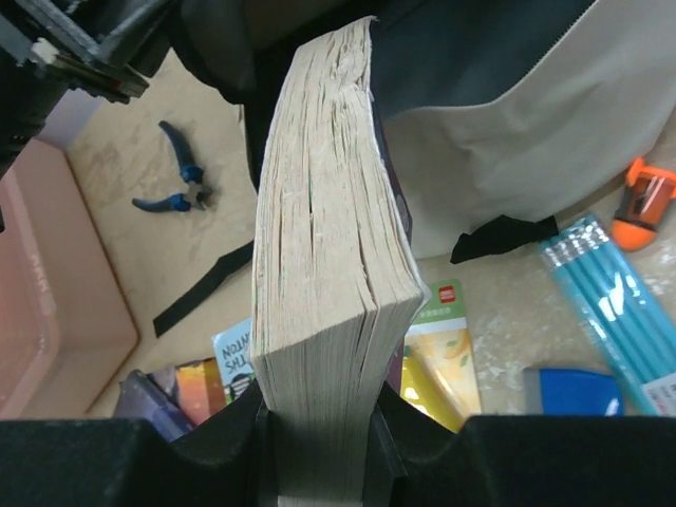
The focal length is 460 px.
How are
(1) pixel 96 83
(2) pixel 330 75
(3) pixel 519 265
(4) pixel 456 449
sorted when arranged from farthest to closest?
(3) pixel 519 265 > (1) pixel 96 83 > (2) pixel 330 75 > (4) pixel 456 449

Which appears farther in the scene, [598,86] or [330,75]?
[598,86]

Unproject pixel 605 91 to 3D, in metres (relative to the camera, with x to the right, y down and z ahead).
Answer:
(0.149, -0.090, 0.258)

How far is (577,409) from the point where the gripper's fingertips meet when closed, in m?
0.20

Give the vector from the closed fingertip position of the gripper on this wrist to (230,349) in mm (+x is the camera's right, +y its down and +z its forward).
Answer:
(-98, 54, 294)

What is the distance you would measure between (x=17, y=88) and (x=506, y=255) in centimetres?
30.4

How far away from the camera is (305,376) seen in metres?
0.09

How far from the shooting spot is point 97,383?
1.856 feet

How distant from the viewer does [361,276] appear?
8.3cm

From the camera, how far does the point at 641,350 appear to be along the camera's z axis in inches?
10.39

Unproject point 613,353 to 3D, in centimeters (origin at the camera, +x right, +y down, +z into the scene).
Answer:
(16.3, 5.9, 27.2)

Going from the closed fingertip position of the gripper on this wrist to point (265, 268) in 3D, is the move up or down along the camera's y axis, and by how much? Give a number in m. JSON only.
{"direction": "up", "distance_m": 0.035}

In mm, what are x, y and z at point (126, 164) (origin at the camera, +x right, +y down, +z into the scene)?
(-294, -124, 629)

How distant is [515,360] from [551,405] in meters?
0.04

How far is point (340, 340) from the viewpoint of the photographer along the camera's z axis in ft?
0.26

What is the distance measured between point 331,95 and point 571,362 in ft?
0.83

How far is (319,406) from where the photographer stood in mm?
89

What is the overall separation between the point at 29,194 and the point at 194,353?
1.022ft

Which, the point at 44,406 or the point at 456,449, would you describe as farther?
the point at 44,406

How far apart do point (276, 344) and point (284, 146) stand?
56 mm

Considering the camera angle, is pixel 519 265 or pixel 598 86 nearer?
pixel 598 86

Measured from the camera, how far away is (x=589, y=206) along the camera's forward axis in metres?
0.30

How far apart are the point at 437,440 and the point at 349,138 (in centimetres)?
7.0

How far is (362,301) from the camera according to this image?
0.08 m

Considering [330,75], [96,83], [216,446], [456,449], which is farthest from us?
[96,83]

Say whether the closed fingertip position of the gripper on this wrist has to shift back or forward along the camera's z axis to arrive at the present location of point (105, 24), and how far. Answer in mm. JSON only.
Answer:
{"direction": "forward", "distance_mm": 63}

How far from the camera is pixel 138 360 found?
1.839 ft
